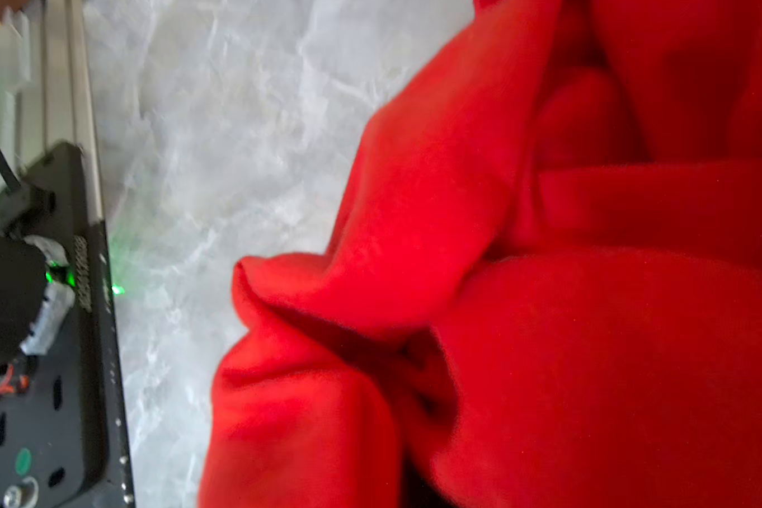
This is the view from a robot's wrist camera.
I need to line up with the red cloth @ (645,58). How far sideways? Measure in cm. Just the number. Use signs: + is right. 6.6
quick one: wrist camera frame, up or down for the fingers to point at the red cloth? up
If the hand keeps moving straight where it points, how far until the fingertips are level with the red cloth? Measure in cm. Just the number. 3.5
